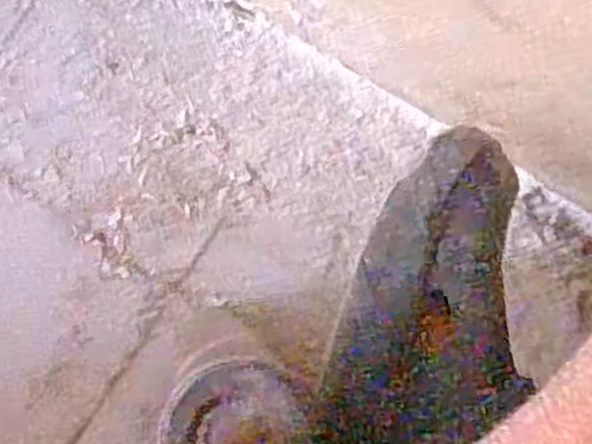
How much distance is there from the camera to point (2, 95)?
82.2 cm

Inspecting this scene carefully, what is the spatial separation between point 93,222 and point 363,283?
0.493 m

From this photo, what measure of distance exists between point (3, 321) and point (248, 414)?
551 millimetres

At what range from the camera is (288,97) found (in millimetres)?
847

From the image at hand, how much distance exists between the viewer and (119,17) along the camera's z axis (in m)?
0.843

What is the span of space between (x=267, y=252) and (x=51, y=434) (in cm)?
28.9

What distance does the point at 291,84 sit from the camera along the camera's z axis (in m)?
0.846

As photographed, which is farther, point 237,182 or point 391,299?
point 237,182

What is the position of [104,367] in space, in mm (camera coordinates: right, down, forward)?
(-195, 150, 798)

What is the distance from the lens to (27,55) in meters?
0.827

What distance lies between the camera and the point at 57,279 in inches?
31.88

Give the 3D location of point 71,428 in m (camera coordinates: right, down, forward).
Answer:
(-0.226, 0.210, 0.786)

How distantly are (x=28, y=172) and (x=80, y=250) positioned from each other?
0.340 ft

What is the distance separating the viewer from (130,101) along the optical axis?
32.93 inches

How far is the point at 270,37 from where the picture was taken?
84.5 cm

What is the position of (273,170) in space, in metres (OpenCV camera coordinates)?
(-0.026, -0.054, 0.845)

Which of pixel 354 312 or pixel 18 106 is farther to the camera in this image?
pixel 18 106

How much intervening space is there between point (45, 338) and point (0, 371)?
0.194 feet

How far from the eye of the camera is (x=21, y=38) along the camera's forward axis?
828mm

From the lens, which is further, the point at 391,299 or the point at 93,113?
the point at 93,113

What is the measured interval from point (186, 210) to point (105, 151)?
0.107 m
